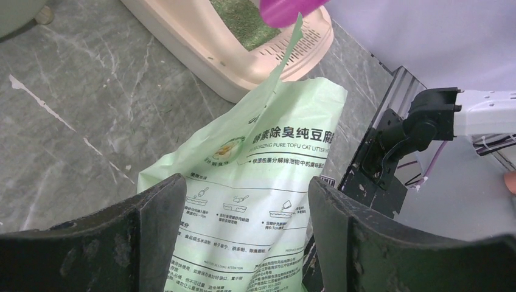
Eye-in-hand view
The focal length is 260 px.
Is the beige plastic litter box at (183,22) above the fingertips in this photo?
yes
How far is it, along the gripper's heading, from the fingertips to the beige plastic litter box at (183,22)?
25.3cm
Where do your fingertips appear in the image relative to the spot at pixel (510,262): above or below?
above
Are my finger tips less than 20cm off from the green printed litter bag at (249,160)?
yes
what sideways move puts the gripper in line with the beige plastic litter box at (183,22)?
9.1cm left
